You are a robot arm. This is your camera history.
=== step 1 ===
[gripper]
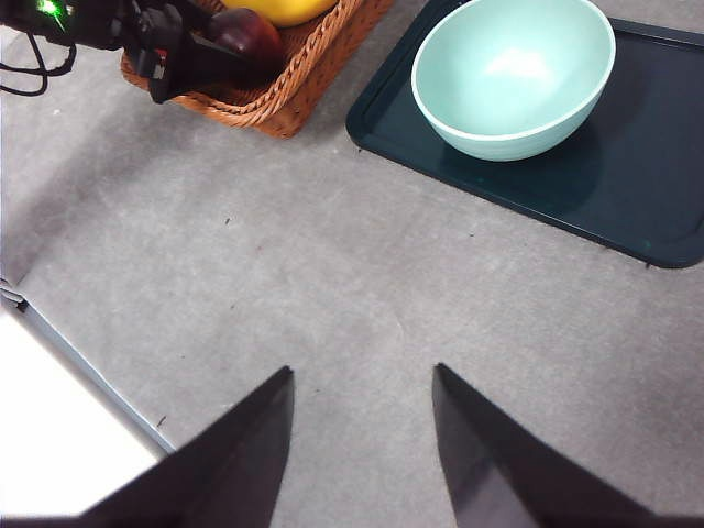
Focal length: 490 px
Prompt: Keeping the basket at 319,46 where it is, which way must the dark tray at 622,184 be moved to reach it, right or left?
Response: Left.

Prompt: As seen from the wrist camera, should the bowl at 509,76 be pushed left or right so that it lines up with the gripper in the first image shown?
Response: Left.

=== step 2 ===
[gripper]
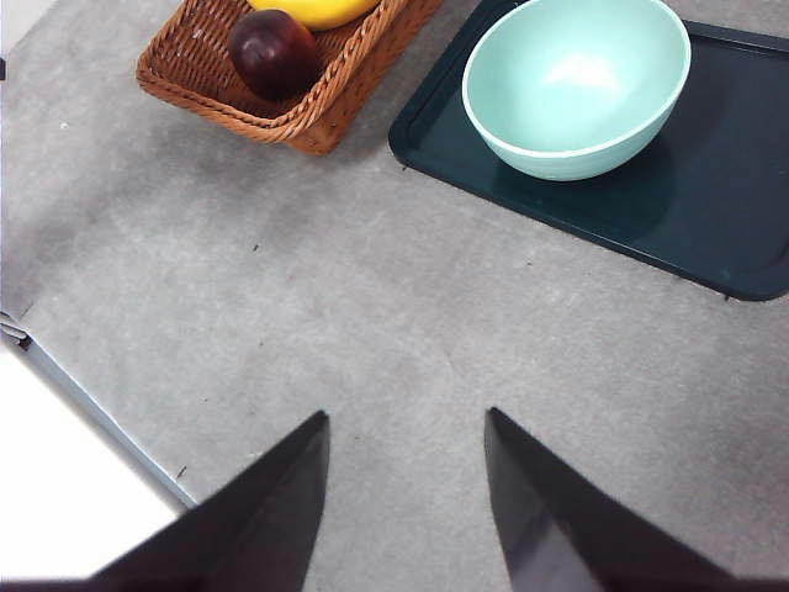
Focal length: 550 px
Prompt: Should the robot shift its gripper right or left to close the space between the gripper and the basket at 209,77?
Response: Left.

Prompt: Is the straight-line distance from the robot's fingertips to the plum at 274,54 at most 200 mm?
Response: No.

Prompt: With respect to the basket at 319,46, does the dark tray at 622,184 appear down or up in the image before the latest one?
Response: Down.

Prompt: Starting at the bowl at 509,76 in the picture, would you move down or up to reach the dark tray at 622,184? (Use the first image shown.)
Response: Down.

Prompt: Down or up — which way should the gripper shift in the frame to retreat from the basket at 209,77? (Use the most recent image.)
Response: Down.

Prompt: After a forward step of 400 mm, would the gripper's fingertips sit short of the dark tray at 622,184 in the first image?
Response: No.

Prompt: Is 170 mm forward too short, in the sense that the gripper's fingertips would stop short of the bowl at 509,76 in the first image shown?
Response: Yes.

